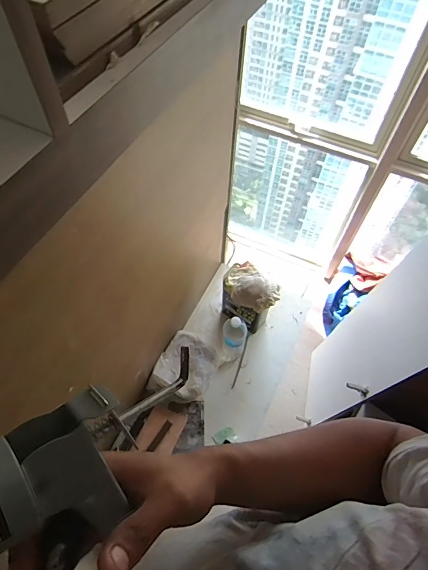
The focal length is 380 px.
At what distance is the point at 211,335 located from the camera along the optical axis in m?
1.414

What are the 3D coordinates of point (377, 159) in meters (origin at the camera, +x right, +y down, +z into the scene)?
(0.750, -0.572, 1.717)

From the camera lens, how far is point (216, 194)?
115.7 centimetres

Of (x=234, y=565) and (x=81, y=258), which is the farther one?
(x=81, y=258)

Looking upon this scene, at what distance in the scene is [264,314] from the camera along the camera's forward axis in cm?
144.3

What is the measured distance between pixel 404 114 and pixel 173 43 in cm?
134.3

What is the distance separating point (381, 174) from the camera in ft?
5.671

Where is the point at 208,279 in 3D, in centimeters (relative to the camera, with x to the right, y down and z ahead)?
(-2.3, -2.2, 149.9)

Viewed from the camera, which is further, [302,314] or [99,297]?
[302,314]

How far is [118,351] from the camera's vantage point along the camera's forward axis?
0.948 m

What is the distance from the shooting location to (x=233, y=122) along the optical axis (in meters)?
1.019

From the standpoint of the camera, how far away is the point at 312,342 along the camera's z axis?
2257 mm

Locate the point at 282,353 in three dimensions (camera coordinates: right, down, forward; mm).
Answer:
(259, 257, 1403)

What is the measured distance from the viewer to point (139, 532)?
0.722ft

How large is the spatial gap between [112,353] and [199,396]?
466 millimetres

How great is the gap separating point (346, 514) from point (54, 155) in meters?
0.392

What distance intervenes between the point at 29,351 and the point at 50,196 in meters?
0.317

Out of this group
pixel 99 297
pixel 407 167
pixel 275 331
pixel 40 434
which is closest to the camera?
pixel 40 434

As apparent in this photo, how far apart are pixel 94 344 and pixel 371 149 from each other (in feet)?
5.142

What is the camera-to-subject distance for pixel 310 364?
2112 mm

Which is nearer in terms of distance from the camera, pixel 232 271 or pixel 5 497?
pixel 5 497

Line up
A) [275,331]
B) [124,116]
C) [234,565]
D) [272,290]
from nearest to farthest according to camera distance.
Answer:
[234,565] < [124,116] < [272,290] < [275,331]

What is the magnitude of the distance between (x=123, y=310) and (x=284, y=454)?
2.004 ft
